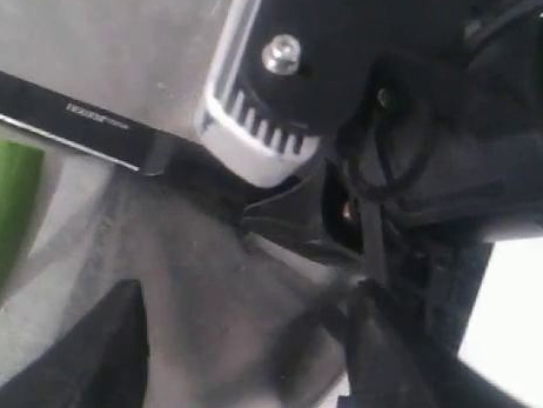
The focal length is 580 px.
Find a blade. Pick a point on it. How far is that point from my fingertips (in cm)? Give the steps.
Where the fingertips would meet: at (249, 322), depth ≈ 12.0 cm
Blade: at (93, 129), depth ≈ 23.3 cm
Ahead = object depth - fingertip depth = 23.3 - 12.0 = 11.3 cm
Right of the fingertips ≈ -6.1 cm
Down from the fingertips ≈ -4.7 cm
Straight-line distance = √(ahead² + right² + down²) = √(11.3² + (-6.1)² + (-4.7)²) = 13.7 cm
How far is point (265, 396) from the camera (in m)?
0.233
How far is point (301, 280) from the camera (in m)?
0.253
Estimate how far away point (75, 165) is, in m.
0.232
